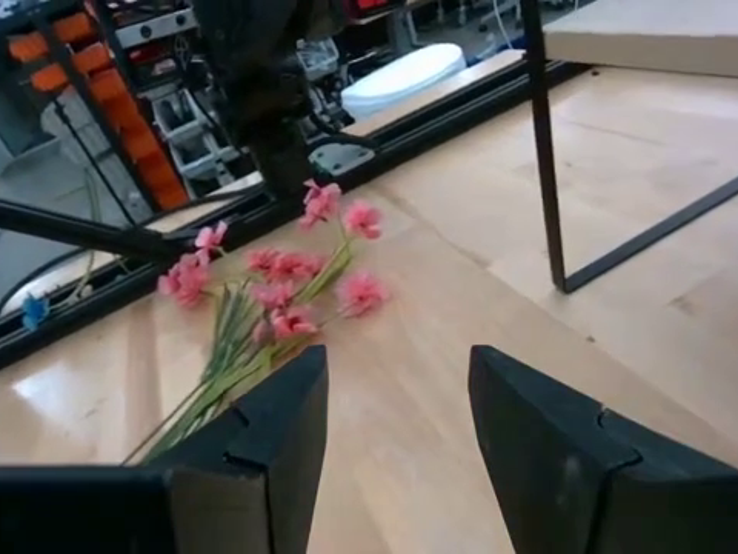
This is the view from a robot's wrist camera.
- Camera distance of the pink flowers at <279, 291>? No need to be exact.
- approximately 0.34 m
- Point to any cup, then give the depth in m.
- no cup visible
